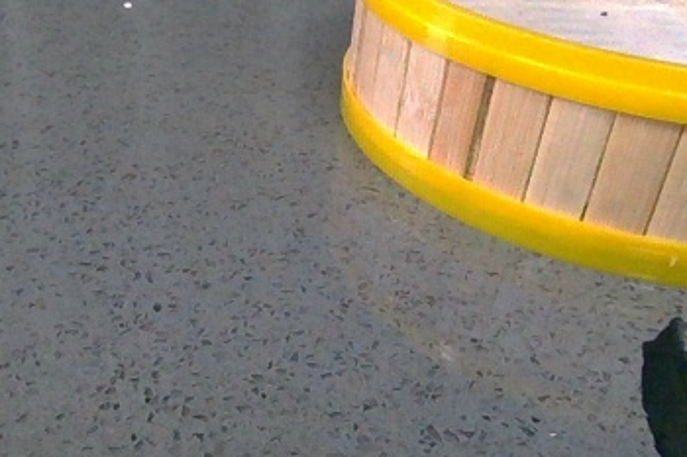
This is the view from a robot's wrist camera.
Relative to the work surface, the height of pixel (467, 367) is 0 cm.
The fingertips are 7 cm off the work surface.
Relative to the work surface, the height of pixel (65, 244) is 0 cm.
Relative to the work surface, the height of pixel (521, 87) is 5 cm.
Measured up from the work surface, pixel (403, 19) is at 6 cm.
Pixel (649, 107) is 6 cm above the work surface.
